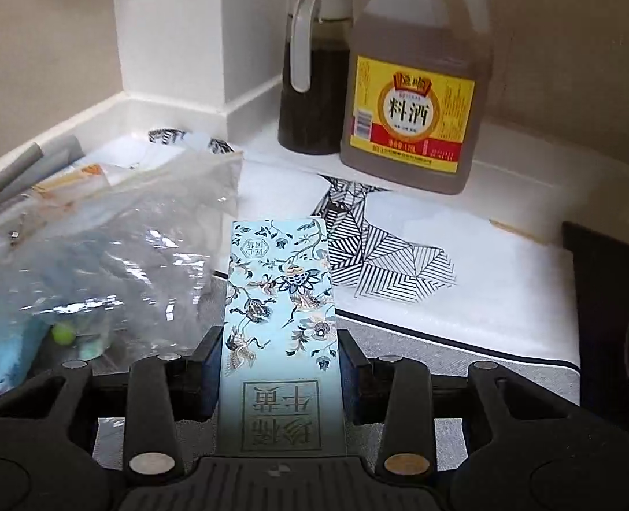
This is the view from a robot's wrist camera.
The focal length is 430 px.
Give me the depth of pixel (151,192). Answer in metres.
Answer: 0.20 m
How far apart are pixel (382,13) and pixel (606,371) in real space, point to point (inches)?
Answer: 14 in
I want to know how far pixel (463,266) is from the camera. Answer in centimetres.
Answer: 31 cm
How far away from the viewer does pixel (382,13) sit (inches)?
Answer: 14 in
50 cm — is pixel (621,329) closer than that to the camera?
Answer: yep
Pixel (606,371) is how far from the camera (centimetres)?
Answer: 25 cm
